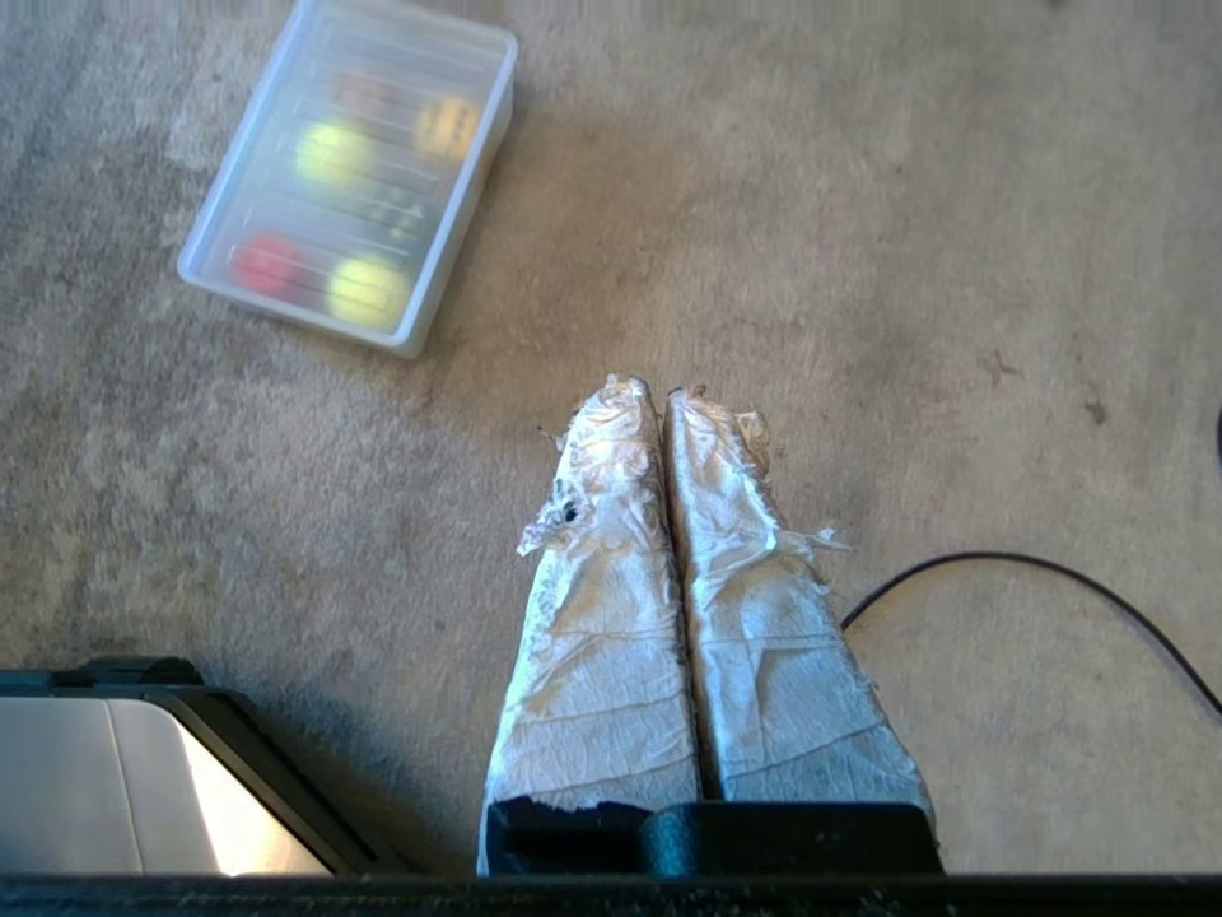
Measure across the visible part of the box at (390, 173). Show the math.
True size ≈ 19.0 cm
Endpoints: (244, 117), (474, 206)
Size in the image = √((474 - 244)² + (206 - 117)²) = 247 px
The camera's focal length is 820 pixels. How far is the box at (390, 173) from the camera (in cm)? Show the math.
Distance = focal length × true size / size in the image = 820 × 19.0 / 247 = 63.1 cm
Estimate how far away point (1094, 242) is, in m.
0.676
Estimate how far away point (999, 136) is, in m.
0.695
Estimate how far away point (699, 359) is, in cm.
66.3
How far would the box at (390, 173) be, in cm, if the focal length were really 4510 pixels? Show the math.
Distance = focal length × true size / size in the image = 4510 × 19.0 / 247 = 346.9 cm
